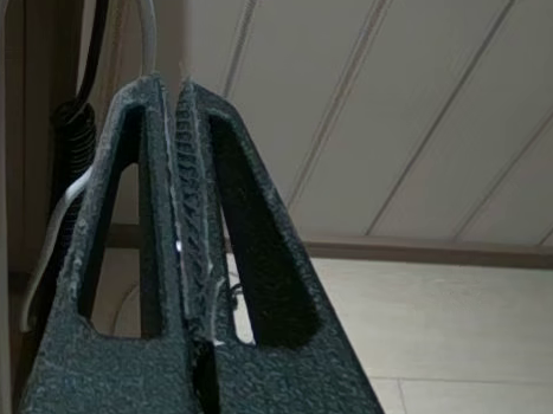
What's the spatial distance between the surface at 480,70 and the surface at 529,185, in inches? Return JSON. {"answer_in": 8.8}
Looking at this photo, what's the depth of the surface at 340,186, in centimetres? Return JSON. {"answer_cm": 95.9}
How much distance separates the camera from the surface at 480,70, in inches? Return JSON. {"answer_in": 32.6}
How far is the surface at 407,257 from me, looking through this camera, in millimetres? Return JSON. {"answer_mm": 1103}
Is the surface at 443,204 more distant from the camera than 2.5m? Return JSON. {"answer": false}
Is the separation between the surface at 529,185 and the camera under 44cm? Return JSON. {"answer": false}
